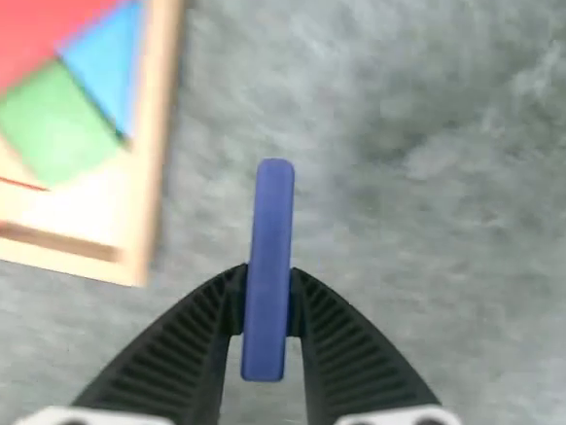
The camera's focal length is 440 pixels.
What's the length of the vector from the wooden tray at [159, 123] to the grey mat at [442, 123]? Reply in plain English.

Straight-line distance, the wooden tray at [159, 123] to the grey mat at [442, 123]: 105 mm.

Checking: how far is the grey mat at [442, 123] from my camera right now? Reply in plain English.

Measured from the camera, the grey mat at [442, 123] is 166 mm away.

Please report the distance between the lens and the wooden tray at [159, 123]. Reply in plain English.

The camera is separated from the wooden tray at [159, 123] by 158 mm.

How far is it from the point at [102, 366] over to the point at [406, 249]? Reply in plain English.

The segment joining the point at [102, 366] and the point at [406, 249] has a length of 152 mm.

